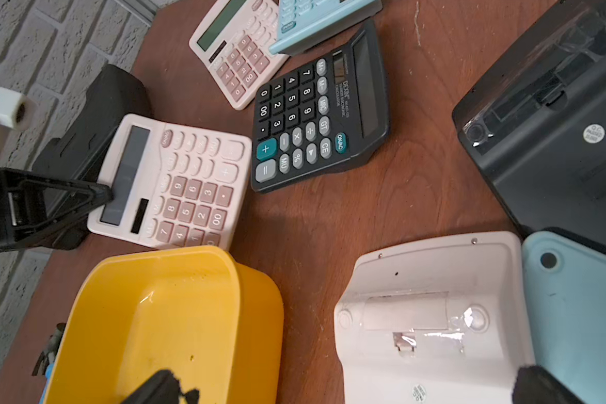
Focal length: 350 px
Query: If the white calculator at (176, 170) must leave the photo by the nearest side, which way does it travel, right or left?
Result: left
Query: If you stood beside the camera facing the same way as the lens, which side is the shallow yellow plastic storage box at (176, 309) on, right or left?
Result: left
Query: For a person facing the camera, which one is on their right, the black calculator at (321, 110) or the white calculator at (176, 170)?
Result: the white calculator
